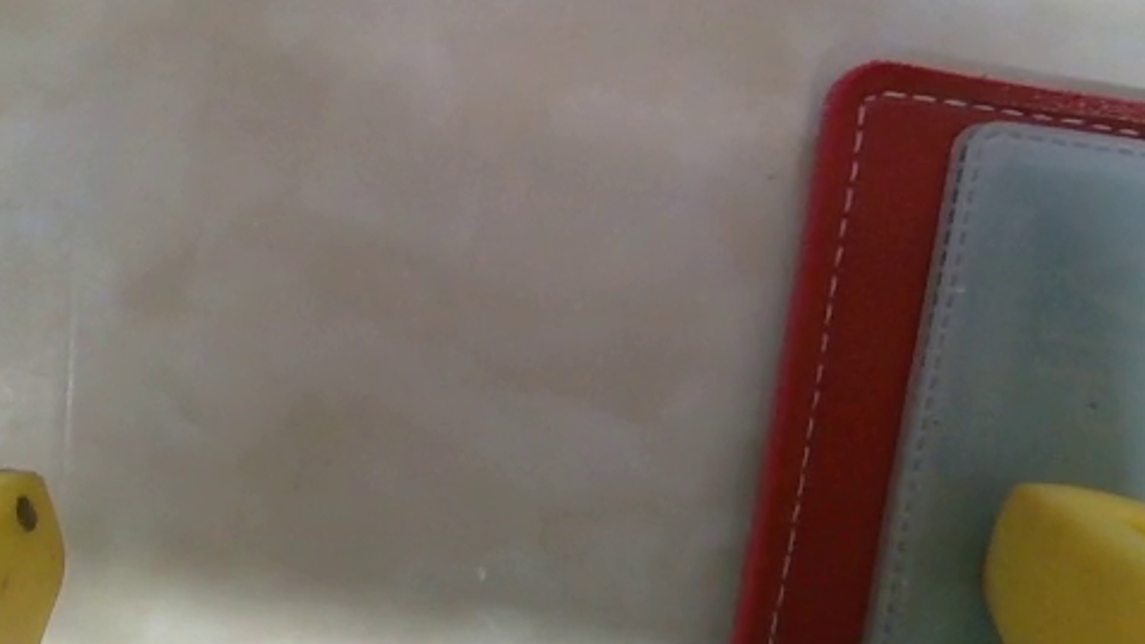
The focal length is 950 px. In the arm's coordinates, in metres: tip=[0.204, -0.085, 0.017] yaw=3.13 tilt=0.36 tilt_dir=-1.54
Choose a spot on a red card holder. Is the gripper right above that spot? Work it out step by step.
Red card holder: at (894, 120)
Spot straight below the gripper: (527, 486)
Offset right in the image ≈ 0.038 m
Offset up in the image ≈ 0.040 m
Image right, in the arm's axes = (cos(yaw), sin(yaw)) = (cos(3.13), sin(3.13)) = (-1.000, 0.012)
Image up, in the arm's axes = (-sin(yaw), cos(yaw)) = (-0.012, -1.000)
Move = offset right · image right + offset up · image up = 0.038 · (-1.000, 0.012) + 0.040 · (-0.012, -1.000) = (-0.038, -0.040) m
Target = tip + move = (0.204, -0.085) + (-0.038, -0.040) = (0.166, -0.125) m
Distance to move = √((-0.038)² + (-0.040)²) = 0.055 m
Lined up (within 0.02 m)? 0.055 ≥ 0.02, so no
